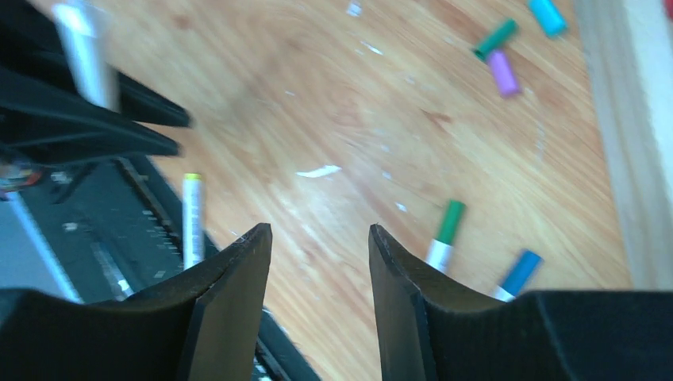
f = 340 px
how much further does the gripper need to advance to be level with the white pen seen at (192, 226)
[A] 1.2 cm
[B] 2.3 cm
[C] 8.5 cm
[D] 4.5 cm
C
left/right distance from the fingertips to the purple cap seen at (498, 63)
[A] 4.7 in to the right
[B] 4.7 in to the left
A
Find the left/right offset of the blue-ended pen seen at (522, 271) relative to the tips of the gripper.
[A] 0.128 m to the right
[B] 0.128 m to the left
A
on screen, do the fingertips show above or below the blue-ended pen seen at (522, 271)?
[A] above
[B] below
A
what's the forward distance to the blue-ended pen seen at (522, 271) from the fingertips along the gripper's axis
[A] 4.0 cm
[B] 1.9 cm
B
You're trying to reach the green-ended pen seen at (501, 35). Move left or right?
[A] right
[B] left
A
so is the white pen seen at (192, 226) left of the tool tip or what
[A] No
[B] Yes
B
